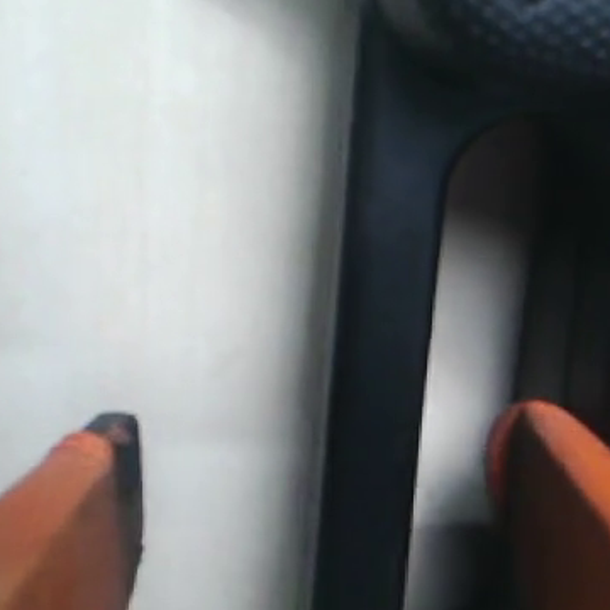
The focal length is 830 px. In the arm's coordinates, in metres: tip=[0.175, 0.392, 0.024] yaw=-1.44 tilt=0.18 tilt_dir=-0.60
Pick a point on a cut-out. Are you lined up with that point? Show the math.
Cut-out: pixel (476, 300)
Where the gripper would land: (334, 471)
Error right in the image ≈ 0.029 m
Error up in the image ≈ 0.016 m
Image right, in the arm's axes = (cos(yaw), sin(yaw)) = (cos(-1.44), sin(-1.44)) = (0.130, -0.991)
Image up, in the arm's axes = (-sin(yaw), cos(yaw)) = (0.991, 0.130)
Move = error right × image right + error up × image up = 0.029 × (0.130, -0.991) + 0.016 × (0.991, 0.130) = (0.020, -0.027) m
Target = tip + move = (0.175, 0.392) + (0.020, -0.027) = (0.195, 0.365) m
Length of the move = √(0.020² + (-0.027)²) = 0.034 m
Lined up (within 0.02 m)? 0.034 ≥ 0.02, so no
